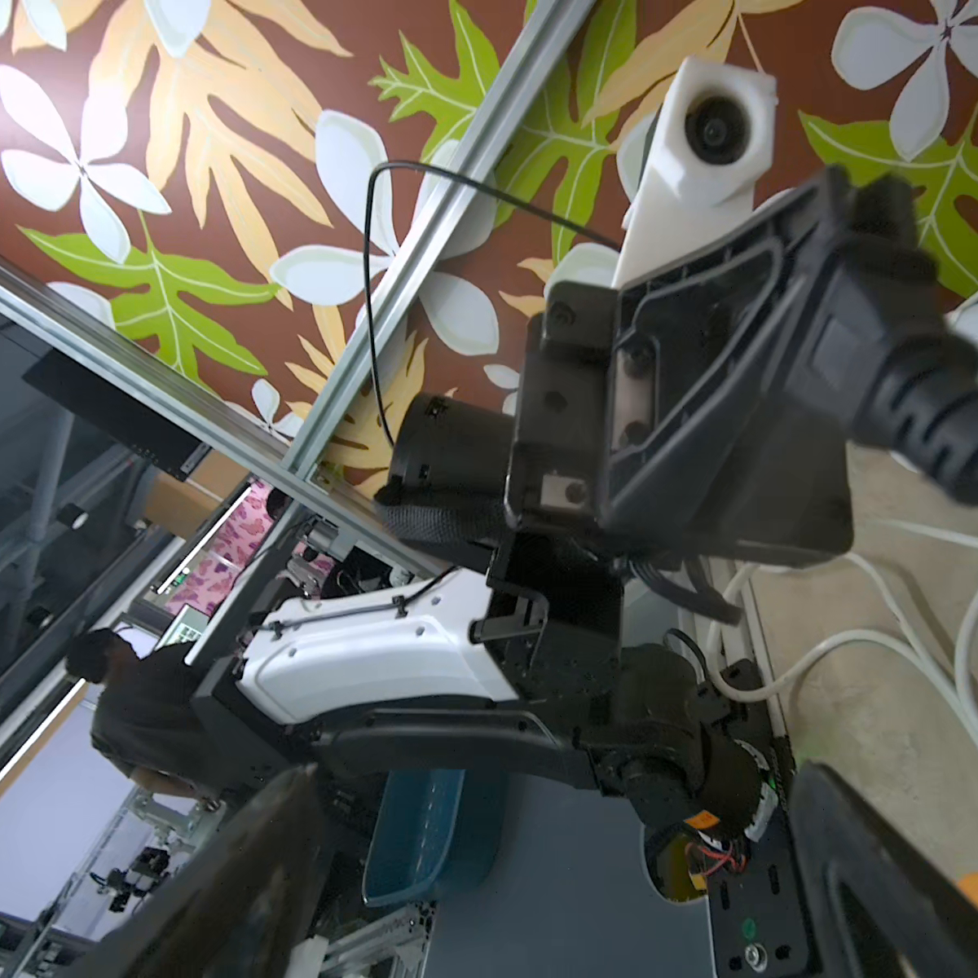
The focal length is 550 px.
Q1. Is the gripper's aim off the plug near (863, 356) by no more than 4.1 centimeters?
A1. No.

Q2. Along the gripper's pointing direction, how far is the fingertip plane from the plug near (863, 356)?
A2. ~1.5 centimeters.

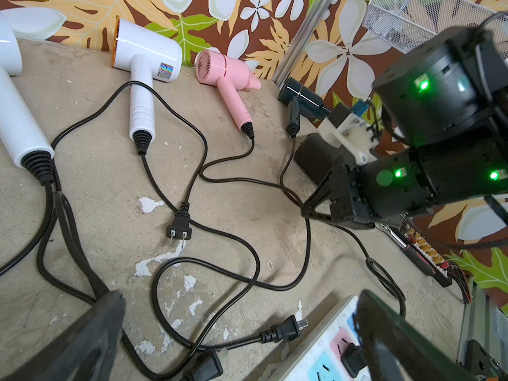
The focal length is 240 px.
Q3. Along the gripper's pointing direction, how far is the fingertip plane from the loose plug near (284, 331)?
A3. ~8.8 centimeters.

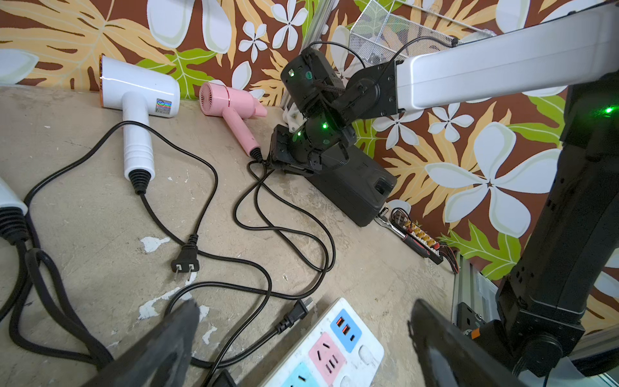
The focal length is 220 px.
Q4. Along the gripper's pointing direction, how far is the fingertip plane from the black case near (355, 187)?
A4. ~35.3 centimeters.

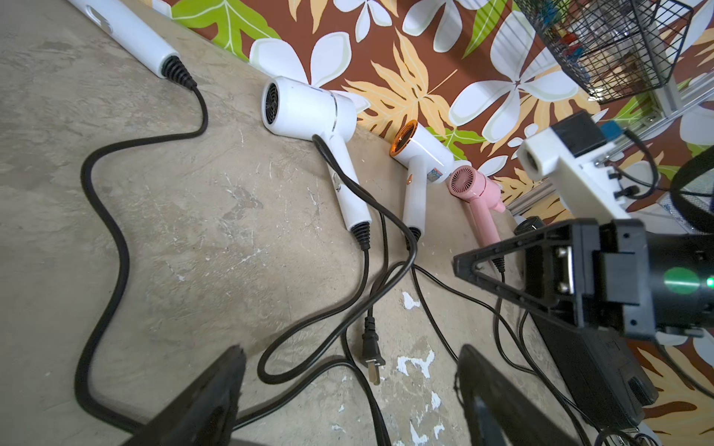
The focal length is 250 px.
Q5. Along the gripper's pointing direction, how far is the fingertip plane from the plug near (370, 349)?
A5. ~8.6 centimeters.

